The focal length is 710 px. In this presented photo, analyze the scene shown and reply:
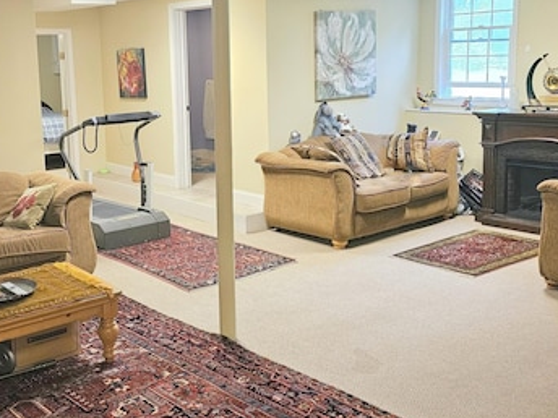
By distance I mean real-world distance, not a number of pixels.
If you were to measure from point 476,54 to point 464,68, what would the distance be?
0.21 meters

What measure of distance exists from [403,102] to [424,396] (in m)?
5.09

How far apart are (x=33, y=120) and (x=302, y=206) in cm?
238

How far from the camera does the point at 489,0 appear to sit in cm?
755

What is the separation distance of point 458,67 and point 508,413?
5.27 meters

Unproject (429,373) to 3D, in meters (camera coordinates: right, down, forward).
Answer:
(0.76, 0.83, 3.81)

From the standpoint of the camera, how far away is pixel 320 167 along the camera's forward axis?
596cm

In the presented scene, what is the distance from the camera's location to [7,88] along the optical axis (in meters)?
5.33

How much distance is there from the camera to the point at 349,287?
200 inches

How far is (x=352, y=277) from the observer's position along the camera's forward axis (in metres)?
5.28

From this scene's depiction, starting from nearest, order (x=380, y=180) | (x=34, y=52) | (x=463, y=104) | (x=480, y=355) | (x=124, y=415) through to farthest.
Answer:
(x=124, y=415)
(x=480, y=355)
(x=34, y=52)
(x=380, y=180)
(x=463, y=104)

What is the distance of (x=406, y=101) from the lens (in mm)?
8172

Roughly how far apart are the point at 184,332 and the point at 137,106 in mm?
4639

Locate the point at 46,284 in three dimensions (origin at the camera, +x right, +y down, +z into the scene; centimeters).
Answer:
(-129, 42, 386)

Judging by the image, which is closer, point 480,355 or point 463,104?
point 480,355

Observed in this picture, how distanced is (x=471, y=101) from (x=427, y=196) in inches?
67.5

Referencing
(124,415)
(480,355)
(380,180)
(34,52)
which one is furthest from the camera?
(380,180)

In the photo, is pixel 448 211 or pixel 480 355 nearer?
pixel 480 355

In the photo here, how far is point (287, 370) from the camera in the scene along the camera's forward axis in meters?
3.81

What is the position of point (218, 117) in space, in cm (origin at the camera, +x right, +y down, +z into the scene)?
(-34, -52, 395)

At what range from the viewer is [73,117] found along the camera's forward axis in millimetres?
8535

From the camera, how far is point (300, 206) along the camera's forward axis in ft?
20.3

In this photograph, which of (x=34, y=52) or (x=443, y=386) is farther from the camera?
(x=34, y=52)
